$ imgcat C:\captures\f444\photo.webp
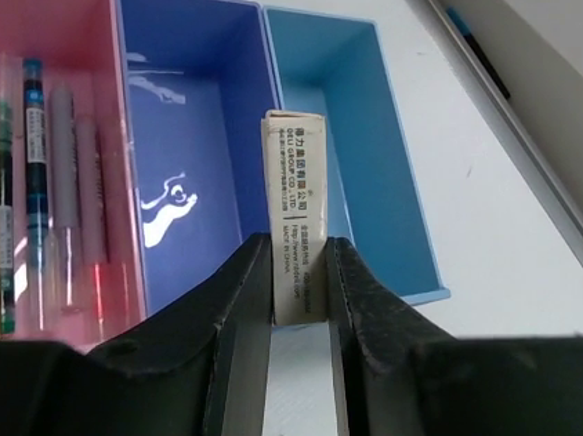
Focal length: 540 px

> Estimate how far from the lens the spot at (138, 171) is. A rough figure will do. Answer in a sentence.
The range from the camera to the spot at (138, 171) is 30 cm.
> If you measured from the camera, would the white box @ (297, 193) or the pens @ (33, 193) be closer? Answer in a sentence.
Between the white box @ (297, 193) and the pens @ (33, 193), the lens is nearest to the white box.
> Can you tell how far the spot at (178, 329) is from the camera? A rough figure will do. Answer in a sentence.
Along the camera's viewing axis, the spot at (178, 329) is 8 cm out.
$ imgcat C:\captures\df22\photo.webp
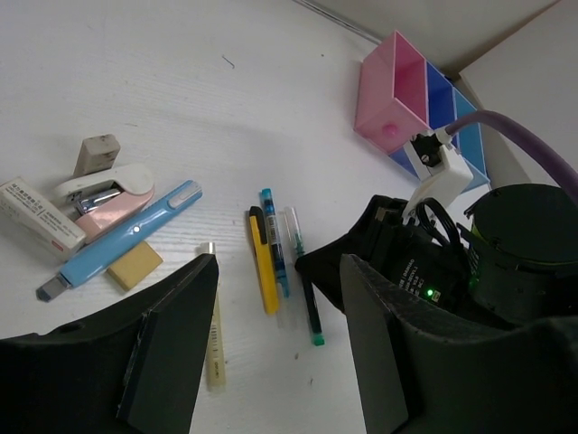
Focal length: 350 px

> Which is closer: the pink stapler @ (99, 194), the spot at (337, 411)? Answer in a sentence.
Of the spot at (337, 411) and the pink stapler @ (99, 194), the one nearer the lens is the pink stapler @ (99, 194).
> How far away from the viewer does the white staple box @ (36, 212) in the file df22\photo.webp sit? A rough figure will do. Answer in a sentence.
The white staple box @ (36, 212) in the file df22\photo.webp has a depth from the camera of 22 cm.
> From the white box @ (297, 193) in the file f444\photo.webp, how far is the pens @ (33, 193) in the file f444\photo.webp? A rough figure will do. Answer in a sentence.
The vector from the white box @ (297, 193) in the file f444\photo.webp to the pens @ (33, 193) in the file f444\photo.webp has a length of 18 cm.
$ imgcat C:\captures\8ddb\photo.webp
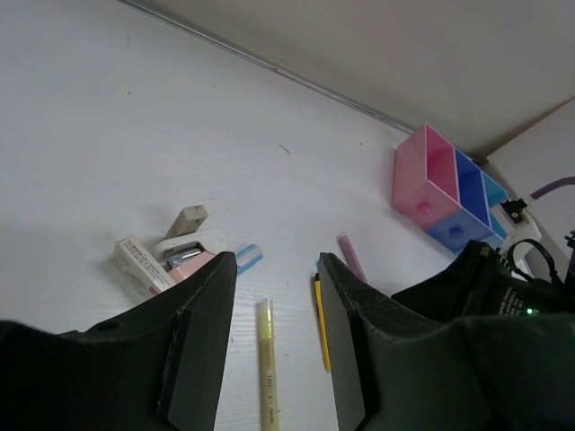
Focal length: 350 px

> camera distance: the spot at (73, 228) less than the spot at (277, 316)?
Yep.
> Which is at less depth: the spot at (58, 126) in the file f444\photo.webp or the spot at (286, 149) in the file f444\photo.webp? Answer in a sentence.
Measured from the camera, the closer of the spot at (58, 126) in the file f444\photo.webp and the spot at (286, 149) in the file f444\photo.webp is the spot at (286, 149) in the file f444\photo.webp.
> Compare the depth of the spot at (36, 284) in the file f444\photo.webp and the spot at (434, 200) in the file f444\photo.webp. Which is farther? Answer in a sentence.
Of the spot at (36, 284) in the file f444\photo.webp and the spot at (434, 200) in the file f444\photo.webp, the more remote from the camera is the spot at (434, 200) in the file f444\photo.webp.
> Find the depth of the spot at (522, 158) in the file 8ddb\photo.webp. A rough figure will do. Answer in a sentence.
The distance between the lens and the spot at (522, 158) in the file 8ddb\photo.webp is 82 cm.
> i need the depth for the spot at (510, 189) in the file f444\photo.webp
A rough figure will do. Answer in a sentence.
The spot at (510, 189) in the file f444\photo.webp has a depth from the camera of 42 cm.
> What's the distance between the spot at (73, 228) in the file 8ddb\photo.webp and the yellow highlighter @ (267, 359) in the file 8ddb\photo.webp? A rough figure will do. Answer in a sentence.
The distance of the spot at (73, 228) in the file 8ddb\photo.webp from the yellow highlighter @ (267, 359) in the file 8ddb\photo.webp is about 20 cm.
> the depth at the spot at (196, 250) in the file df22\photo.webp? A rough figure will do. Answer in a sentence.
The distance between the lens and the spot at (196, 250) in the file df22\photo.webp is 30 cm.
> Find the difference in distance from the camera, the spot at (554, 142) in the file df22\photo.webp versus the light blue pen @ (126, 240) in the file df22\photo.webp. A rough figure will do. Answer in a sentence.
The camera's distance to the spot at (554, 142) in the file df22\photo.webp is greater than its distance to the light blue pen @ (126, 240) in the file df22\photo.webp by 43 cm.
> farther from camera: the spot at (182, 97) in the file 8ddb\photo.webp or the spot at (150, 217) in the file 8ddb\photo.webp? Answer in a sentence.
Looking at the spot at (182, 97) in the file 8ddb\photo.webp and the spot at (150, 217) in the file 8ddb\photo.webp, the one further back is the spot at (182, 97) in the file 8ddb\photo.webp.
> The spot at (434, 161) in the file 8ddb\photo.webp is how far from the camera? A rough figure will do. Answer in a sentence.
From the lens, the spot at (434, 161) in the file 8ddb\photo.webp is about 65 cm away.
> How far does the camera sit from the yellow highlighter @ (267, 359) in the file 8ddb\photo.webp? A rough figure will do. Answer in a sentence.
Relative to the camera, the yellow highlighter @ (267, 359) in the file 8ddb\photo.webp sits at a depth of 32 cm.
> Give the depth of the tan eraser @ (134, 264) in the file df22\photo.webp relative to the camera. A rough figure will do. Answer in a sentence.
The picture puts the tan eraser @ (134, 264) in the file df22\photo.webp at a depth of 26 cm.
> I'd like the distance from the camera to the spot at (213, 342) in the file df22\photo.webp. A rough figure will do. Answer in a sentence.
Looking through the camera, the spot at (213, 342) in the file df22\photo.webp is about 28 cm away.
